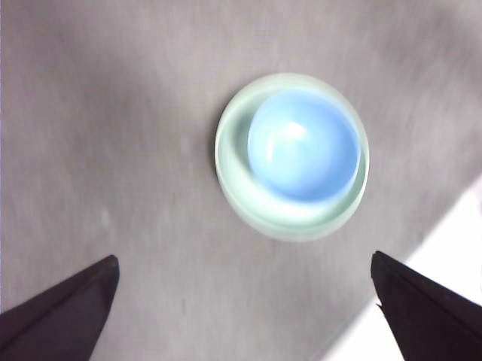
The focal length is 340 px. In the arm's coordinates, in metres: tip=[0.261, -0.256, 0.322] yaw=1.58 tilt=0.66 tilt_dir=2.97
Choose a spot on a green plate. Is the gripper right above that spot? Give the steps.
Green plate: at (282, 218)
Going straight down, the gripper lands at: (214, 276)
Offset right in the picture ≈ 0.083 m
Offset up in the picture ≈ 0.070 m
Picture right, in the arm's axes = (cos(yaw), sin(yaw)) = (cos(1.58), sin(1.58)) = (-0.009, 1.000)
Picture up, in the arm's axes = (-sin(yaw), cos(yaw)) = (-1.000, -0.009)
Move = offset right × picture right + offset up × picture up = 0.083 × (-0.009, 1.000) + 0.070 × (-1.000, -0.009) = (-0.071, 0.082) m
Goal = tip + move = (0.261, -0.256) + (-0.071, 0.082) = (0.190, -0.174) m
Distance to move = √((-0.071)² + 0.082²) = 0.108 m
Lined up (within 0.02 m)? 0.108 ≥ 0.02, so no
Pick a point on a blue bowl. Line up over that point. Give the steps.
Blue bowl: at (303, 143)
Going straight down, the gripper lands at: (214, 276)
Offset right in the picture ≈ 0.115 m
Offset up in the picture ≈ 0.171 m
Picture right, in the arm's axes = (cos(yaw), sin(yaw)) = (cos(1.58), sin(1.58)) = (-0.009, 1.000)
Picture up, in the arm's axes = (-sin(yaw), cos(yaw)) = (-1.000, -0.009)
Move = offset right × picture right + offset up × picture up = 0.115 × (-0.009, 1.000) + 0.171 × (-1.000, -0.009) = (-0.172, 0.113) m
Goal = tip + move = (0.261, -0.256) + (-0.172, 0.113) = (0.089, -0.143) m
Distance to move = √((-0.172)² + 0.113²) = 0.206 m
Lined up already (within 0.02 m)? 0.206 ≥ 0.02, so no
